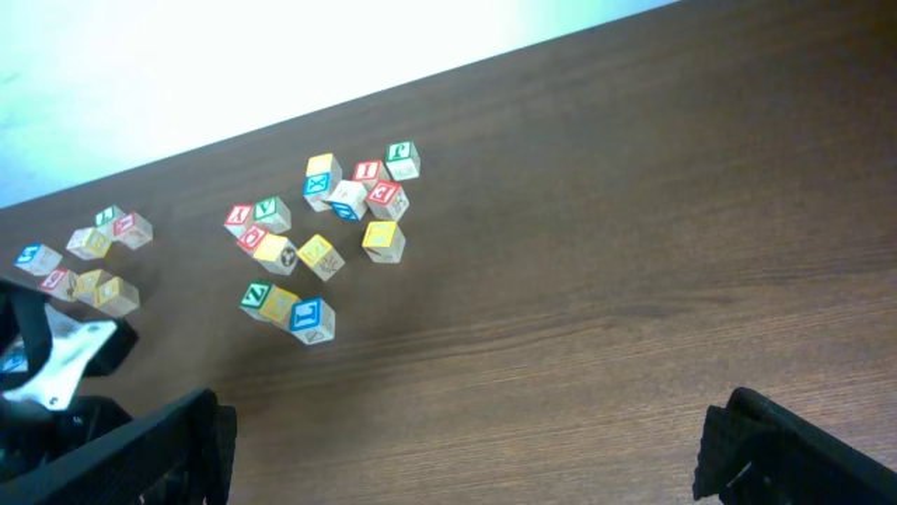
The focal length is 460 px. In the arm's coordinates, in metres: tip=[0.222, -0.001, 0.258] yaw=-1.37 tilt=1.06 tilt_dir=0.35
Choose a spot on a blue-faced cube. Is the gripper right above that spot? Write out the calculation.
Blue-faced cube: at (313, 324)
Where the gripper would land: below the image
Offset right in the image ~ -0.190 m
Offset up in the image ~ 0.156 m
Image right, in the arm's axes = (cos(yaw), sin(yaw)) = (cos(-1.37), sin(-1.37)) = (0.199, -0.980)
Image up, in the arm's axes = (-sin(yaw), cos(yaw)) = (0.980, 0.199)
Move = offset right * image right + offset up * image up = -0.190 * (0.199, -0.980) + 0.156 * (0.980, 0.199) = (0.115, 0.217) m
Target = tip + move = (0.222, -0.001) + (0.115, 0.217) = (0.337, 0.216) m
Length of the move = sqrt(0.115**2 + 0.217**2) = 0.246 m
Lined up (within 0.02 m)? 0.246 >= 0.02, so no
